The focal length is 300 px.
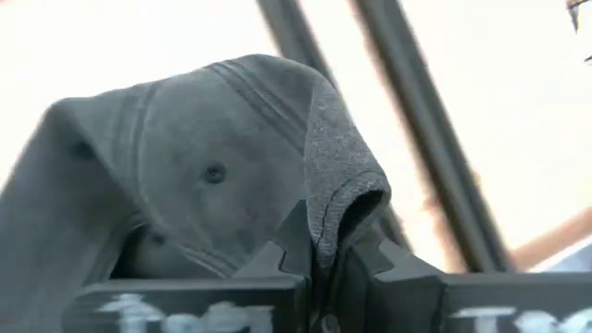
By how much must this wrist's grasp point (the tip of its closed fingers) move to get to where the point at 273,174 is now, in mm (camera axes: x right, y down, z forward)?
(-21, -14, 31)

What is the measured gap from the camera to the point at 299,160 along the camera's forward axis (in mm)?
135

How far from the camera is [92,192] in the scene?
150 mm

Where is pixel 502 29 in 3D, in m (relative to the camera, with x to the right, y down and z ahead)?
(0.146, -0.096, 0.209)

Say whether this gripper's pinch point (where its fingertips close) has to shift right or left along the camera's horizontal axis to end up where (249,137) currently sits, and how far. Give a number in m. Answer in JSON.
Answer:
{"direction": "left", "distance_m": 0.032}

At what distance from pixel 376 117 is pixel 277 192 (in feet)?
0.325

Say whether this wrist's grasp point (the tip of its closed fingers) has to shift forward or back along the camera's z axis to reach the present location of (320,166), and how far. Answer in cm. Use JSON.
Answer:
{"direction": "back", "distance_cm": 2.1}

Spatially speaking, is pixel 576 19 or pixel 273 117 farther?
pixel 576 19

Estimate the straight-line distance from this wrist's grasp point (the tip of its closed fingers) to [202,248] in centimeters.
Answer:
7.2

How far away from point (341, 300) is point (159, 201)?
10.1 centimetres

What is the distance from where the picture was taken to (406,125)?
20.4 cm

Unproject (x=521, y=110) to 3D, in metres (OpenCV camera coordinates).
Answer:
(0.159, -0.038, 0.210)

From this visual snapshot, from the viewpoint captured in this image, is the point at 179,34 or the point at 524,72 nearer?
the point at 179,34

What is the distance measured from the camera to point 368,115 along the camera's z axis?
0.201m

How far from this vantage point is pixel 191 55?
7.48 inches

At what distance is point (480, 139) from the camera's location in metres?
0.207

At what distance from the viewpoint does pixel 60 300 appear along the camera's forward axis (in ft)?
0.480

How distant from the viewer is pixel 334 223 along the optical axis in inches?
3.04

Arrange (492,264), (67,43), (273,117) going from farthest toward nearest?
1. (492,264)
2. (67,43)
3. (273,117)

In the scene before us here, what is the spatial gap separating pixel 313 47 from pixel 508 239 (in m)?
0.190

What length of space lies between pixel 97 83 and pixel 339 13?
6.29 inches

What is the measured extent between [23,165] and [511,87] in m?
0.294

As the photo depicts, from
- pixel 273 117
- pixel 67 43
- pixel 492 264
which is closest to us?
pixel 273 117

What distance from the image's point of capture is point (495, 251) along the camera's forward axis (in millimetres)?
207

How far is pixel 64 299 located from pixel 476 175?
0.254 metres

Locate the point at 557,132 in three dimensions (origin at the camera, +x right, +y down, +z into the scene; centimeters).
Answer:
(18.7, -2.3, 21.2)

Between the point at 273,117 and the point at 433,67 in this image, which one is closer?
the point at 273,117
